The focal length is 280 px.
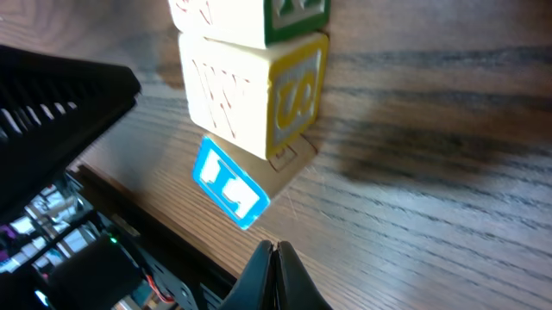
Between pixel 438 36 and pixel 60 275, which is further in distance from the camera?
pixel 60 275

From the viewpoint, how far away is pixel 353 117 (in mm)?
90

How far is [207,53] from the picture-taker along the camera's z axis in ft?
0.23

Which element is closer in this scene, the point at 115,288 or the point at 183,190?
the point at 183,190

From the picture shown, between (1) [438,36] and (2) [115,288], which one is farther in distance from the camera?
(2) [115,288]

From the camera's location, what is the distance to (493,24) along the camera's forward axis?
0.06 metres

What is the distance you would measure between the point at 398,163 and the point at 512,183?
0.092 ft

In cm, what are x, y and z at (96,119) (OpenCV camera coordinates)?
(-7.6, -1.5, 11.9)

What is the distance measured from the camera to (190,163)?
17.4 centimetres

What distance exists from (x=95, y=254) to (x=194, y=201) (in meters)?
0.13

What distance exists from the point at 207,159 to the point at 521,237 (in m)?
0.10

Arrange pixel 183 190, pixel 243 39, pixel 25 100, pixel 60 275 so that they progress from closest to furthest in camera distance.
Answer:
pixel 243 39, pixel 25 100, pixel 183 190, pixel 60 275

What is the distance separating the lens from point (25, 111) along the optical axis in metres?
0.12

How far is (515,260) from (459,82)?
5.7cm

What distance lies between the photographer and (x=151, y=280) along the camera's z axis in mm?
280

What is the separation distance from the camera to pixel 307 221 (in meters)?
0.13

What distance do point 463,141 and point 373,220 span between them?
46 millimetres

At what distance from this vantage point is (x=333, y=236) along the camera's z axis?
12.6cm

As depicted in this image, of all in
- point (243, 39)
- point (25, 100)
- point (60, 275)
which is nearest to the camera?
point (243, 39)

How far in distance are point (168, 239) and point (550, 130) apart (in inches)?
10.69

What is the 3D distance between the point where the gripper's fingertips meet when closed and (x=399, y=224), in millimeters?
47

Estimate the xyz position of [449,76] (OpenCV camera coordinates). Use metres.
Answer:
(0.043, -0.019, 0.068)

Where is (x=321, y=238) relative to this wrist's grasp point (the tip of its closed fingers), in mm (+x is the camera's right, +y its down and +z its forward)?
(23, 6, 38)

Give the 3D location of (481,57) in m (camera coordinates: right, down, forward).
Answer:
(0.047, -0.022, 0.063)

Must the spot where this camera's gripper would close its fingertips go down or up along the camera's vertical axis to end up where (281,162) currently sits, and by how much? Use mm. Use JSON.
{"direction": "up", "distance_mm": 32}

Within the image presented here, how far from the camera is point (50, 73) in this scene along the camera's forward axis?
0.383ft

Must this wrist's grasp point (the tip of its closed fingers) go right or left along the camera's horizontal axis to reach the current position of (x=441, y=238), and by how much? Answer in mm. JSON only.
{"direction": "right", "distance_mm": 56}
